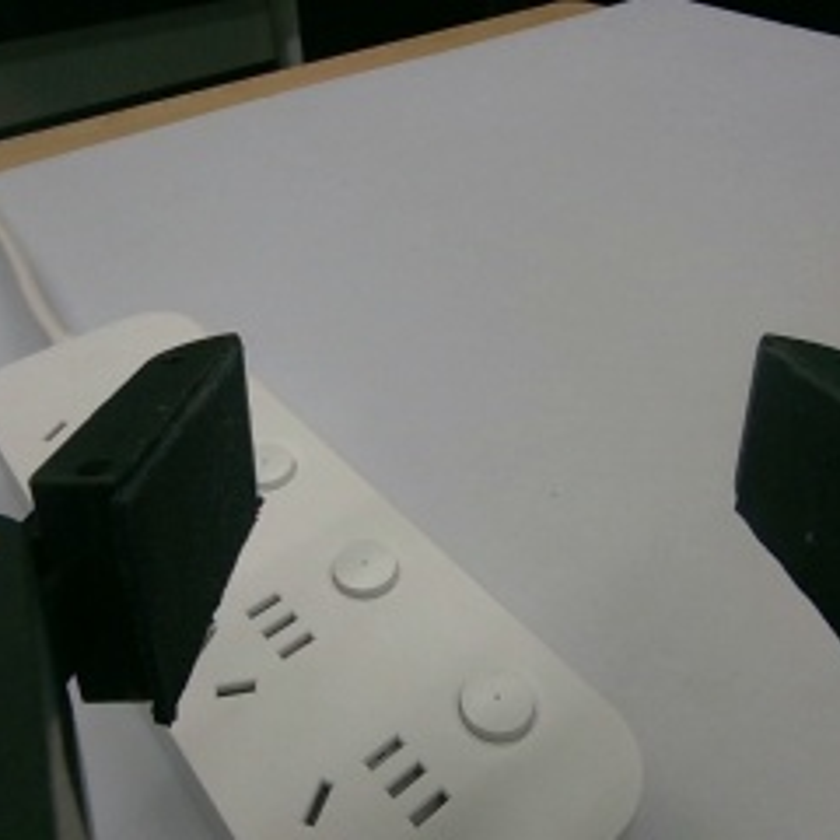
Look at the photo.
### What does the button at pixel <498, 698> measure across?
approximately 1.4 cm

